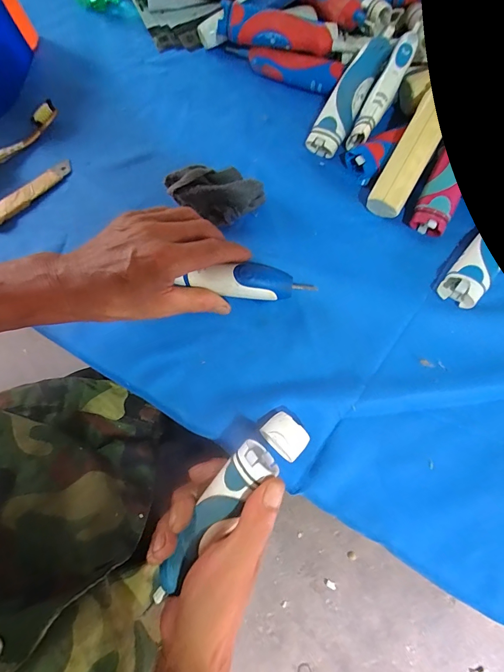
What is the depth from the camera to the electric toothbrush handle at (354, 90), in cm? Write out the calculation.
Edges: (384, 36), (316, 155)
Physical span parallel to the image plane ≈ 14.6 cm
Span in pixels = √((384 - 316)² + (155 - 36)²) = 137 px
Focal length ≈ 350 px
Distance from the camera = focal length · physical span / span in pixels = 350 · 14.6 / 137 = 37.3 cm
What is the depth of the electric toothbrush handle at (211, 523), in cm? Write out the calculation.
Edges: (271, 455), (152, 597)
Physical span parallel to the image plane ≈ 13.7 cm
Span in pixels = √((271 - 152)² + (597 - 455)²) = 185 px
Distance from the camera = focal length · physical span / span in pixels = 350 · 13.7 / 185 = 25.9 cm
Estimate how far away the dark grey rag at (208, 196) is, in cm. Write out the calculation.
Edges: (179, 169), (252, 211)
Physical span parallel to the image plane ≈ 8.5 cm
Span in pixels = √((252 - 179)² + (211 - 169)²) = 84 px
Distance from the camera = focal length · physical span / span in pixels = 350 · 8.5 / 84 = 35.4 cm
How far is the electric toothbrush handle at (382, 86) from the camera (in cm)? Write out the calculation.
Edges: (419, 22), (347, 150)
Physical span parallel to the image plane ≈ 15.4 cm
Span in pixels = √((419 - 347)² + (150 - 22)²) = 147 px
Distance from the camera = focal length · physical span / span in pixels = 350 · 15.4 / 147 = 36.7 cm
